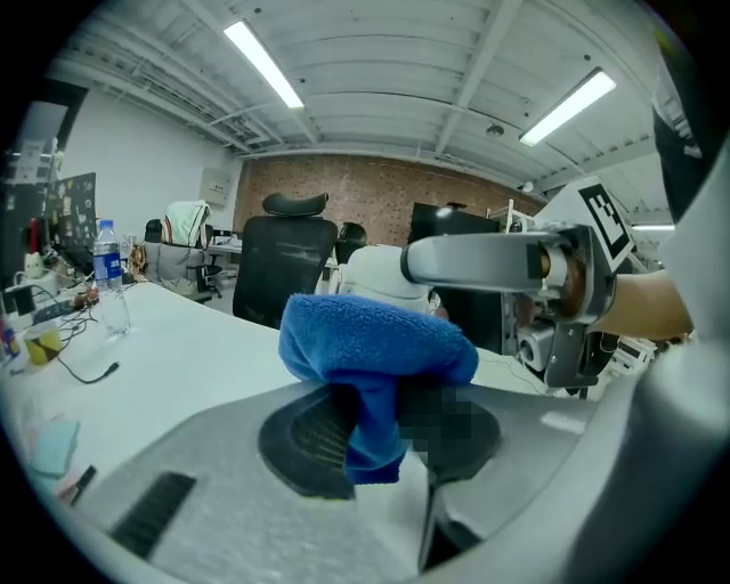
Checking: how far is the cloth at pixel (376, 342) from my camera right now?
7.5 centimeters

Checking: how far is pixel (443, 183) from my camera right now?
241.0 centimeters

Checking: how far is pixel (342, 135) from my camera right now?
232.3 centimeters

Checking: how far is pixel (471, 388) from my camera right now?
7.7 centimeters

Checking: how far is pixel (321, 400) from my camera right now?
7.6 centimeters

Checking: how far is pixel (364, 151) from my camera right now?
229.7 centimeters

